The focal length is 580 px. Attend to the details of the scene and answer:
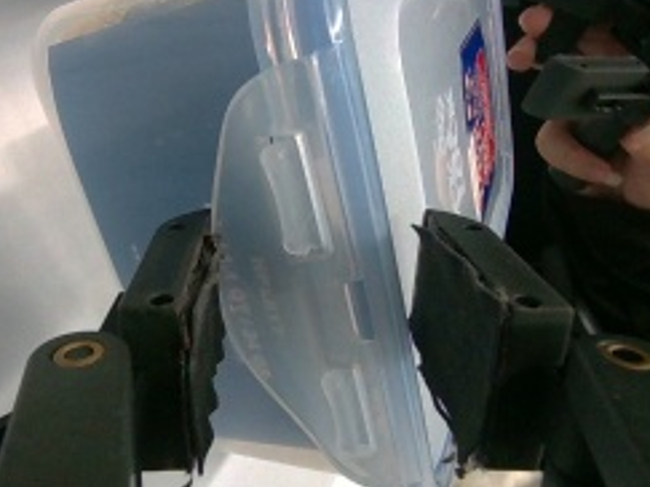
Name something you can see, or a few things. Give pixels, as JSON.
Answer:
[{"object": "lid", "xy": [391, 121]}]

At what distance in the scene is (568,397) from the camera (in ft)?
0.236

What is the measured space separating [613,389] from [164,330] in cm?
5.2

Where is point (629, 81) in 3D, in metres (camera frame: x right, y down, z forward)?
(0.115, -0.062, 0.233)

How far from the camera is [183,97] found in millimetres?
105

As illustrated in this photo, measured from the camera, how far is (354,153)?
8.9cm

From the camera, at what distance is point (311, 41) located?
8.4 cm

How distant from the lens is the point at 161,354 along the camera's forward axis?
0.241 ft

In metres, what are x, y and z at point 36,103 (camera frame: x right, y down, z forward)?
(-0.074, -0.036, 0.142)

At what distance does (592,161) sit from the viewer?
31.4 centimetres

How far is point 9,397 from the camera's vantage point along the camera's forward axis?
0.116 meters

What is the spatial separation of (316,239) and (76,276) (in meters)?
0.075

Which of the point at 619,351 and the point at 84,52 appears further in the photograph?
the point at 84,52

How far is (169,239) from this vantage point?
0.305ft

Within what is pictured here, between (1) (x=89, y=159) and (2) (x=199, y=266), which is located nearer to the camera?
(2) (x=199, y=266)

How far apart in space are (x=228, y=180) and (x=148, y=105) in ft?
0.090

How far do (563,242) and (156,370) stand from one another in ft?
1.250
